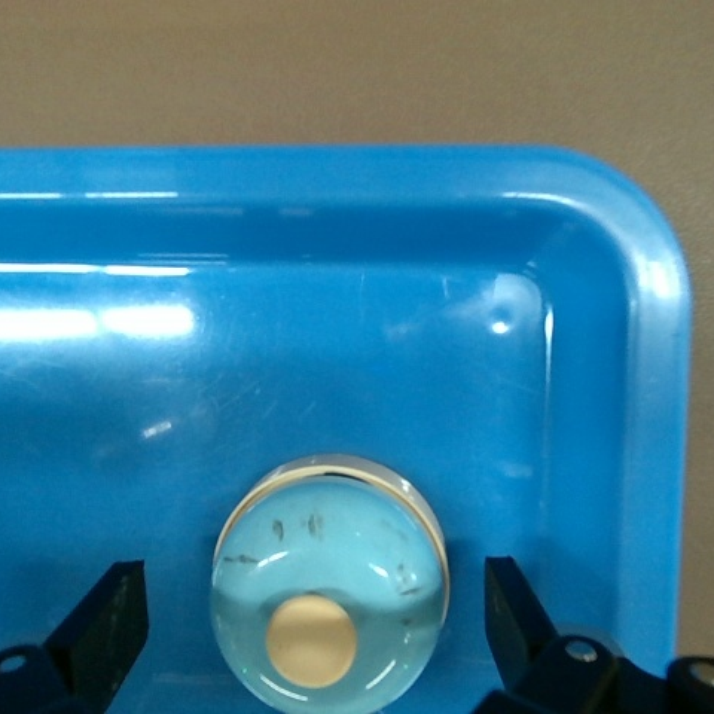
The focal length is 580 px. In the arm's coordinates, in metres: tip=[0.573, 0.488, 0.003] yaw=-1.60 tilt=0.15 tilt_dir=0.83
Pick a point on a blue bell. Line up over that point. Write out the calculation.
Blue bell: at (327, 583)
Going straight down, the gripper lands at: (314, 568)
Offset right in the picture ≈ 0.010 m
Offset up in the picture ≈ 0.010 m, after correcting for the viewing angle (in raw pixels, the point is below the landing spot)
Picture right, in the arm's axes = (cos(yaw), sin(yaw)) = (cos(-1.60), sin(-1.60)) = (-0.029, -1.000)
Picture up, in the arm's axes = (-sin(yaw), cos(yaw)) = (1.000, -0.029)
Move = offset right × picture right + offset up × picture up = 0.010 × (-0.029, -1.000) + 0.010 × (1.000, -0.029) = (0.010, -0.010) m
Goal = tip + move = (0.573, 0.488) + (0.010, -0.010) = (0.583, 0.478) m
Distance to move = √(0.010² + (-0.010)²) = 0.014 m
Already lined up (within 0.02 m)? 0.014 < 0.02, so yes
